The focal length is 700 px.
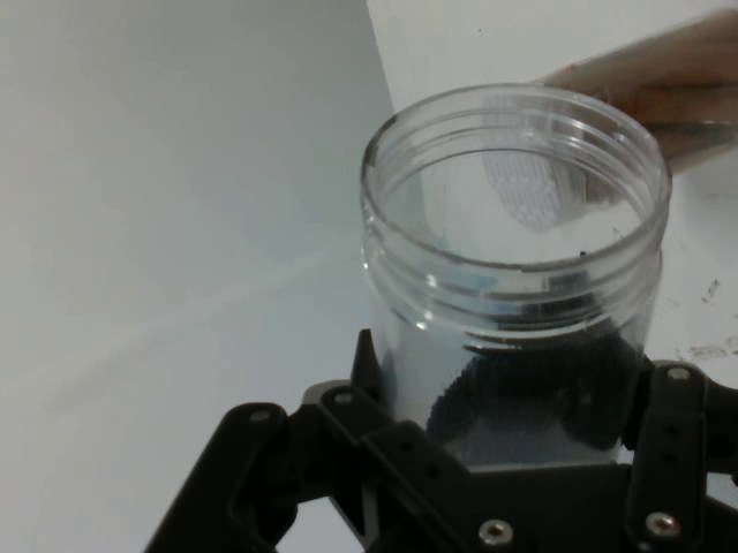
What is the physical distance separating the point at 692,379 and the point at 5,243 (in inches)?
30.97

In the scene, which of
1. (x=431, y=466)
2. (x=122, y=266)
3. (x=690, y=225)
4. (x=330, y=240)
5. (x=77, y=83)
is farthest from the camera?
(x=330, y=240)

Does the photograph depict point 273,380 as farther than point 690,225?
Yes

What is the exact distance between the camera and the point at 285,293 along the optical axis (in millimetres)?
995

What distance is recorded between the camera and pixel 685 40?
0.310 metres

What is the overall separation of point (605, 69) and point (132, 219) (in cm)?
65.9

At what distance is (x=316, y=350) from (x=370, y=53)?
393 millimetres

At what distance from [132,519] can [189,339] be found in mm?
240

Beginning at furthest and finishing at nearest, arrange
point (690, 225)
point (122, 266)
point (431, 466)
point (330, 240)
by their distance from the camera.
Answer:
point (330, 240) > point (122, 266) > point (690, 225) > point (431, 466)

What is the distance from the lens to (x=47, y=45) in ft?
2.247

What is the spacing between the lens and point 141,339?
0.918m

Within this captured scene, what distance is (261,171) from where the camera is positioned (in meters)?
0.884

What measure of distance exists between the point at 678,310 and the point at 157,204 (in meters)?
0.606

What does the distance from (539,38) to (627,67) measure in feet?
0.619

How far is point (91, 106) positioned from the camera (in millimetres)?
738

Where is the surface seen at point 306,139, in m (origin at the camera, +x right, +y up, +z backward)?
(-0.081, 0.173, -0.890)

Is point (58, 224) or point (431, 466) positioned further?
point (58, 224)

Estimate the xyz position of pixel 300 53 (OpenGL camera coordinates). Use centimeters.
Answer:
(-8.1, 26.0, -81.9)

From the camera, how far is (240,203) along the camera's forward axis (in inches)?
35.31

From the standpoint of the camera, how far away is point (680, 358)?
47.4 cm

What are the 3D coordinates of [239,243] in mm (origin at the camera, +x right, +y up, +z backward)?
(-174, 43, -932)

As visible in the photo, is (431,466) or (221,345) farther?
(221,345)

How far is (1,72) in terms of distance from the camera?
67.8 centimetres
